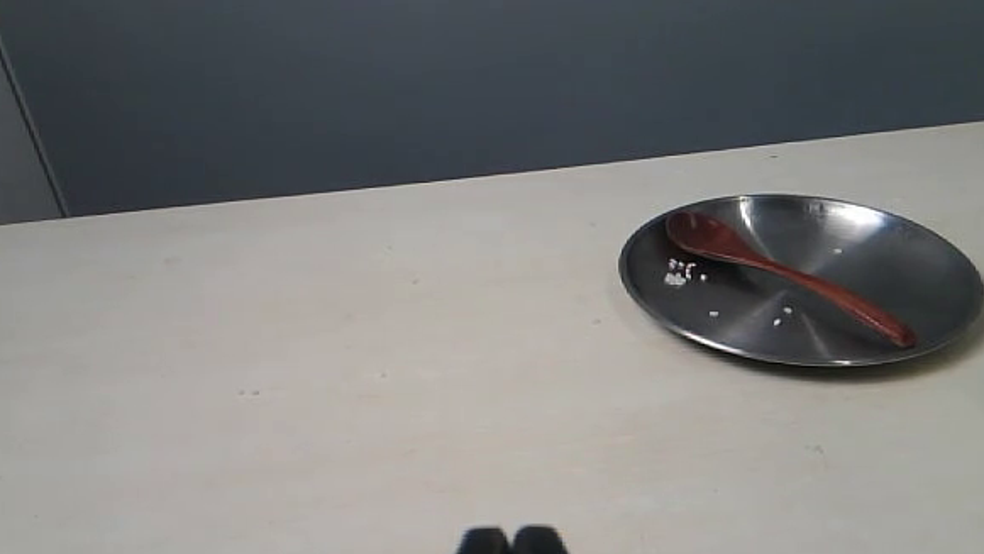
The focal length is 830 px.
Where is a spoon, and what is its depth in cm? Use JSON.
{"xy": [696, 232], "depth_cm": 52.8}
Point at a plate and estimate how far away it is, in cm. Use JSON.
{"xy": [734, 309], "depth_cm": 47.3}
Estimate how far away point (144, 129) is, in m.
0.784
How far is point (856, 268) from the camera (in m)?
0.498
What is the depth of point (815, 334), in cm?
44.7
